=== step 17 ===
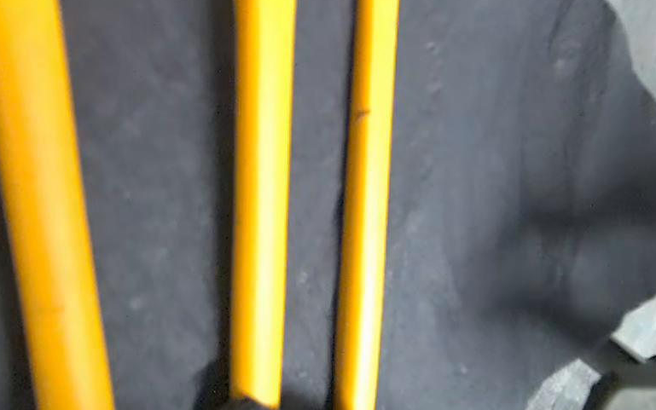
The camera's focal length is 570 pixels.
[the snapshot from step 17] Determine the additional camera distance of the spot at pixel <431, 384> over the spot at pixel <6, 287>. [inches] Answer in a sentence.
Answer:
The spot at pixel <431, 384> sits 3.1 in further back.
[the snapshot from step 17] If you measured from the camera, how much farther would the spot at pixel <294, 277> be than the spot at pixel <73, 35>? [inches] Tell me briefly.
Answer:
Something like 1.5 in.
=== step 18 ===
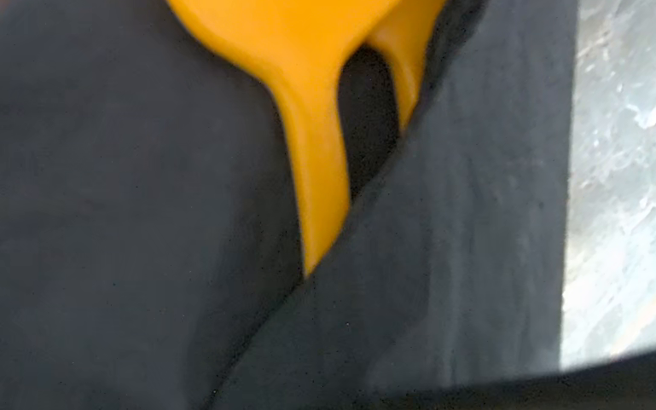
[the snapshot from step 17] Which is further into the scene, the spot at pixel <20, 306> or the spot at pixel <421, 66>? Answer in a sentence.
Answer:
That's the spot at pixel <421, 66>.
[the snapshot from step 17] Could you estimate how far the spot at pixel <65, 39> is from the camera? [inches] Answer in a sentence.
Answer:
The depth is 2.2 in.
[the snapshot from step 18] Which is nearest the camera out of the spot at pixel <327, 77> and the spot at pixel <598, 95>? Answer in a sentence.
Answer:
The spot at pixel <327, 77> is closer.
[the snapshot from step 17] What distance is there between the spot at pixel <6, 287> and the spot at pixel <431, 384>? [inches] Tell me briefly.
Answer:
About 4.0 in, straight-line.
